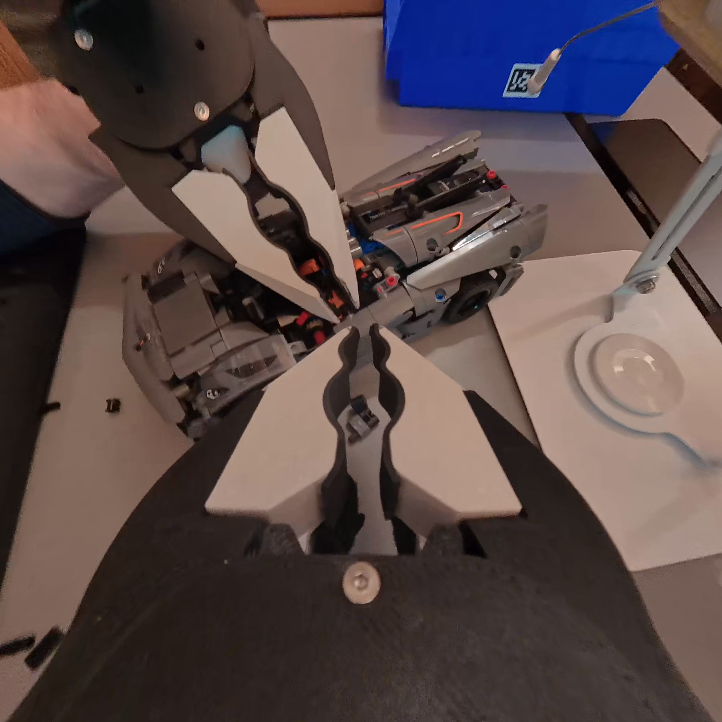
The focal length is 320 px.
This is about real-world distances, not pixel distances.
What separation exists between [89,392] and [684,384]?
421 millimetres

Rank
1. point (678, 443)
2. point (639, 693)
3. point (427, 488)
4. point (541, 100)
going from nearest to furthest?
point (639, 693), point (427, 488), point (678, 443), point (541, 100)

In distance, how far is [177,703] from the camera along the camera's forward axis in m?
0.039

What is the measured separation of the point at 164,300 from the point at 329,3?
0.519 metres

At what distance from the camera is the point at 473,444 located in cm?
7.7

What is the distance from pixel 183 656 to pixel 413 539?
0.171m

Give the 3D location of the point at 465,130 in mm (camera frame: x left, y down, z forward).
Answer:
(-117, -258, 357)

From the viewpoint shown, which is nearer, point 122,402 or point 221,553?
point 221,553

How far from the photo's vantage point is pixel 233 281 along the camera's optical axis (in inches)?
8.18

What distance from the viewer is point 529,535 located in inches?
2.34

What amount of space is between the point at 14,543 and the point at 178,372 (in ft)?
0.444

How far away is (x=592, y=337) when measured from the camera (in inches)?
9.49

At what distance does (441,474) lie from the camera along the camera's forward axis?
0.071 m

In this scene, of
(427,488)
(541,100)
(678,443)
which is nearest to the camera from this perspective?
(427,488)

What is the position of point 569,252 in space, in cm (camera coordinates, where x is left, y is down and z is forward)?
(-18.7, -9.8, 28.6)

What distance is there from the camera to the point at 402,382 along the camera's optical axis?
0.098 m

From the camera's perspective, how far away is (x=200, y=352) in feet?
0.613

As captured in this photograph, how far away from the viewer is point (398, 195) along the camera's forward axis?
0.207 meters

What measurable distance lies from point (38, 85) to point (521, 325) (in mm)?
345

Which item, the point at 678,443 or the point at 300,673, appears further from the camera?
the point at 678,443

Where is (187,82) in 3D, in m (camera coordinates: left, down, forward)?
(0.072, -0.116, 0.135)

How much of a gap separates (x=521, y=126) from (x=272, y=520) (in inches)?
18.30
